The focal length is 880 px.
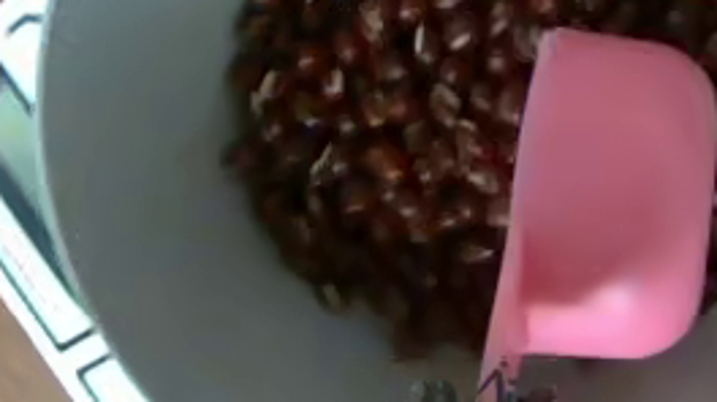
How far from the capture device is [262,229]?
16.0 cm

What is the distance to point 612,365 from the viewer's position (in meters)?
0.151

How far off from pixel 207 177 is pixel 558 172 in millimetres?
63

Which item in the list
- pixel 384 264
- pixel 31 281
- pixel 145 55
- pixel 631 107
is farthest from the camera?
pixel 31 281

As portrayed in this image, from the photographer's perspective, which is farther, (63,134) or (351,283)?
(351,283)

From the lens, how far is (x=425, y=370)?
16.4 centimetres

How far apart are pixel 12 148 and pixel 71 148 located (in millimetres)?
95

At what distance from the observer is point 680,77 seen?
0.121 meters

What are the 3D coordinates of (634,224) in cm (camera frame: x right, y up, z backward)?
(3.7, -0.3, -11.5)

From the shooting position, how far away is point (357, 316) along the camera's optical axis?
6.49 inches

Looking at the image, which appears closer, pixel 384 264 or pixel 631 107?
pixel 631 107

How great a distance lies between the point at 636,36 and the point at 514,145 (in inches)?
1.04

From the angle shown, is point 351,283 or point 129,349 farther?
point 351,283

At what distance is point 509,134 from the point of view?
0.141m

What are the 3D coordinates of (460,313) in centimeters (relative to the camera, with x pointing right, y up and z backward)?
(1.9, -2.0, -15.9)

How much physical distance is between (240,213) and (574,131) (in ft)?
0.211

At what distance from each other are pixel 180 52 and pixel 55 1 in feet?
0.075

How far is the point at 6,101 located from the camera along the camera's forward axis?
8.47 inches

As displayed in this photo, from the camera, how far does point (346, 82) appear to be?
151mm

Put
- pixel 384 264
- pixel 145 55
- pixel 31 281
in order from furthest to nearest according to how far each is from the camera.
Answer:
1. pixel 31 281
2. pixel 384 264
3. pixel 145 55

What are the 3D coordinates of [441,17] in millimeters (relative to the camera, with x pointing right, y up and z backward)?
(14, 30, -142)

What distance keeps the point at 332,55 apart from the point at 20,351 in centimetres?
15.6

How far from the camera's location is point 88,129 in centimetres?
13.5
